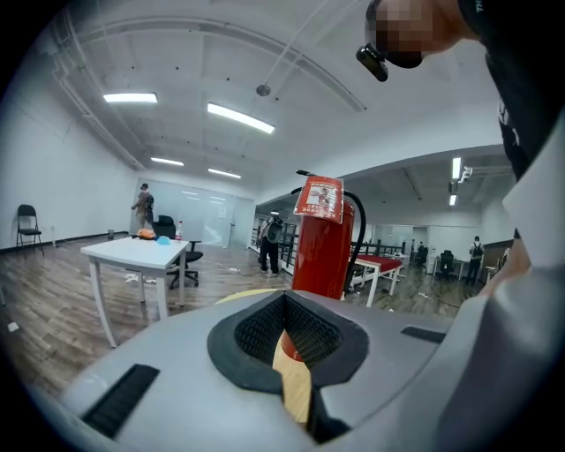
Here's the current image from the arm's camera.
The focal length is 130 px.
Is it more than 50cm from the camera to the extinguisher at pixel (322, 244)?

No

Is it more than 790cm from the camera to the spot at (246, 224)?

No

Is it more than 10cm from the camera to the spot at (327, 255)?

Yes

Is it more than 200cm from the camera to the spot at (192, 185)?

Yes

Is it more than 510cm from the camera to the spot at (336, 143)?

No

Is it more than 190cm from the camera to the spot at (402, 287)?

Yes

